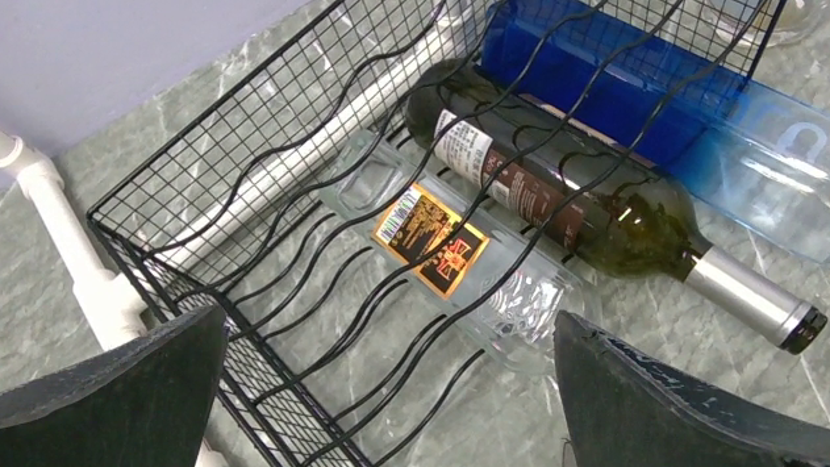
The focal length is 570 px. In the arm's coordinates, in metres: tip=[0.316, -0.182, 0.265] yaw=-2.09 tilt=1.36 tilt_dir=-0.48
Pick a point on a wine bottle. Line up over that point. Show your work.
Wine bottle: pixel (628, 229)
Where the gripper would land: (478, 453)
Offset right in the image ≈ 0.100 m
Offset up in the image ≈ 0.113 m
Image right, in the arm's axes = (cos(yaw), sin(yaw)) = (cos(-2.09), sin(-2.09)) = (-0.496, -0.868)
Image up, in the arm's axes = (-sin(yaw), cos(yaw)) = (0.868, -0.496)
Move = offset right · image right + offset up · image up = 0.100 · (-0.496, -0.868) + 0.113 · (0.868, -0.496) = (0.048, -0.143) m
Target = tip + move = (0.316, -0.182) + (0.048, -0.143) = (0.364, -0.325) m
Length of the move = √(0.048² + (-0.143)²) = 0.151 m
Already lined up (within 0.02 m)? 0.151 ≥ 0.02, so no
